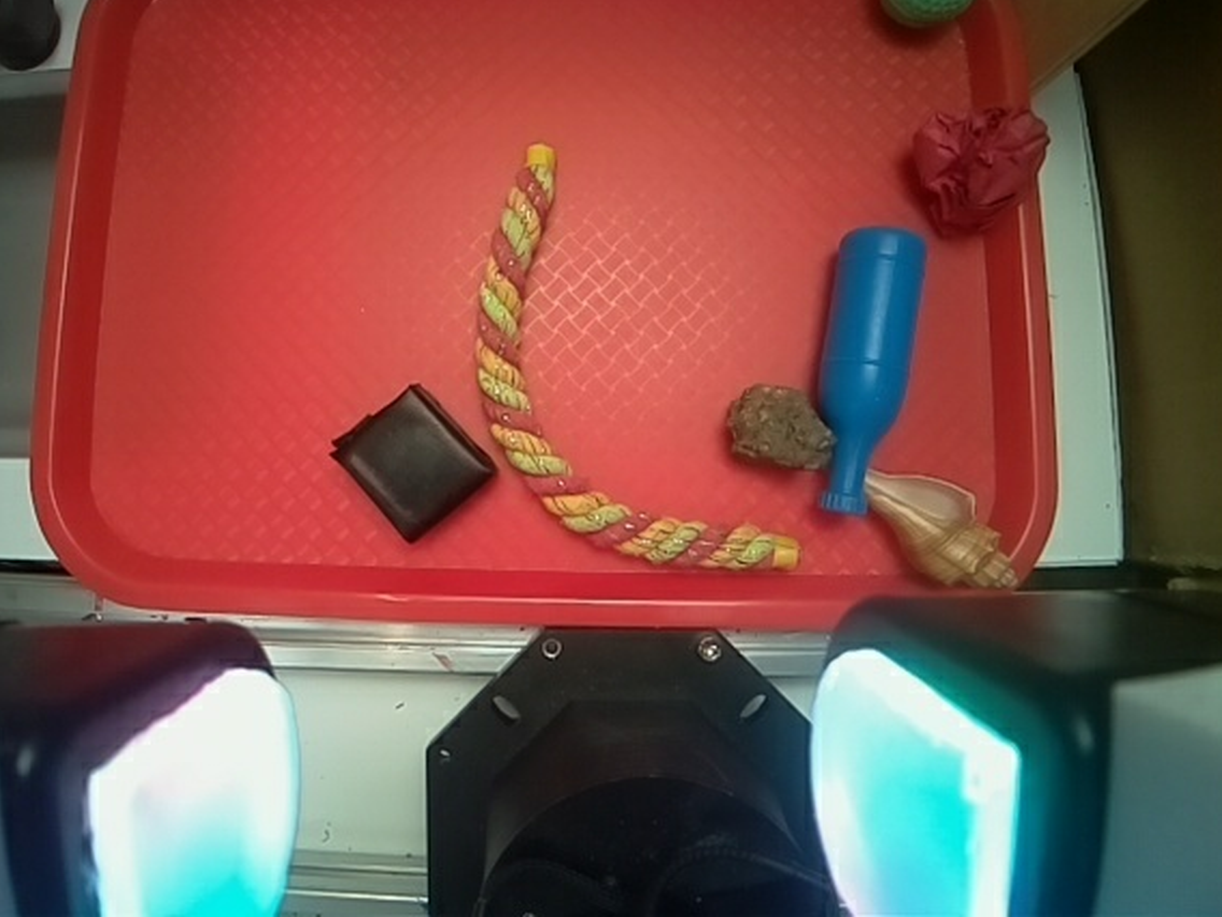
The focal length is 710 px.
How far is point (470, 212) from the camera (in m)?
0.302
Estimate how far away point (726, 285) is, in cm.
29.6
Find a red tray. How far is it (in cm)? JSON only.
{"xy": [313, 89], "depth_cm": 31.1}
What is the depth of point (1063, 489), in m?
0.286
